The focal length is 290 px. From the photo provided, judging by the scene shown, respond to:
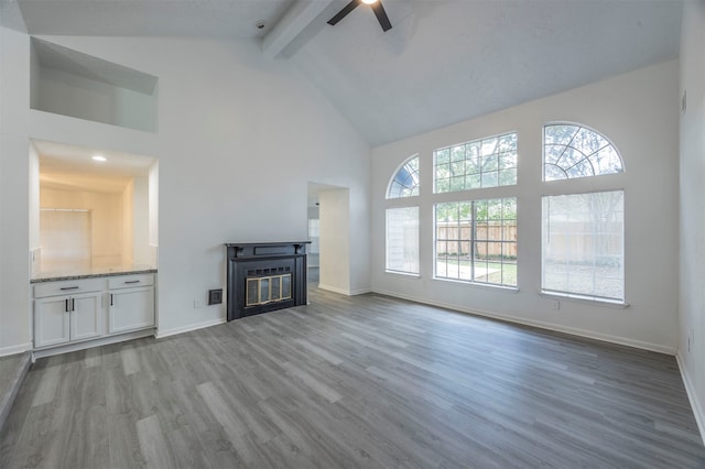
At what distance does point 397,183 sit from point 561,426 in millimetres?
4688

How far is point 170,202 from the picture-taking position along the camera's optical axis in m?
3.81

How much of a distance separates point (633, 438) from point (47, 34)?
20.2ft

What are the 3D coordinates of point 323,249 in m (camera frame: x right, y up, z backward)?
(-0.67, -0.34, -6.66)

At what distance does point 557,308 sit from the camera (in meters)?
3.87

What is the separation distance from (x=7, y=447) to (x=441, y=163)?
571 cm

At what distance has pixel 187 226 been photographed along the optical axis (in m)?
3.97

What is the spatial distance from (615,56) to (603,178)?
1352 mm

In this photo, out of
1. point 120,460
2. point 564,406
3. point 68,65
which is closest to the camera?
point 120,460

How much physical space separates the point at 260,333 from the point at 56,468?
2.25 meters

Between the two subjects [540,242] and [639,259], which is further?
[540,242]

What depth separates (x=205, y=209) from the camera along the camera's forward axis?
4.13 meters

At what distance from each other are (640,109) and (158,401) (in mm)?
5631

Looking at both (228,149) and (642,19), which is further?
(228,149)

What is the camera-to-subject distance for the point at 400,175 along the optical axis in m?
5.95

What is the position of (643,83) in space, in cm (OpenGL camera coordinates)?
(328, 171, -328)

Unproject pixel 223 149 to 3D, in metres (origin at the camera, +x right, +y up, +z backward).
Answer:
(-1.91, 1.26, -4.30)

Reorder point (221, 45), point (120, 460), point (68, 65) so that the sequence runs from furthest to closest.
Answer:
1. point (221, 45)
2. point (68, 65)
3. point (120, 460)

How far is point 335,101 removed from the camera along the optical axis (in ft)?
18.6

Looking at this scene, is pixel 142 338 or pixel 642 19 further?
pixel 142 338

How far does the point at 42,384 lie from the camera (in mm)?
2549

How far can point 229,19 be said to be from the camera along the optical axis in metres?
3.78

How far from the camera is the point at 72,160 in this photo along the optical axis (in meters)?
3.66
